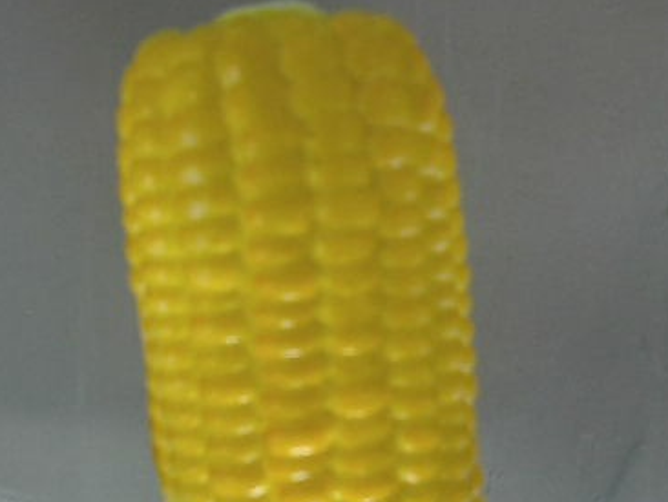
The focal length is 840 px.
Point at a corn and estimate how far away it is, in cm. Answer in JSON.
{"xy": [298, 241], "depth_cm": 10.3}
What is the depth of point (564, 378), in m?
0.203
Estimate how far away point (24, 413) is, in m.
0.212
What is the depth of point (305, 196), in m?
0.103
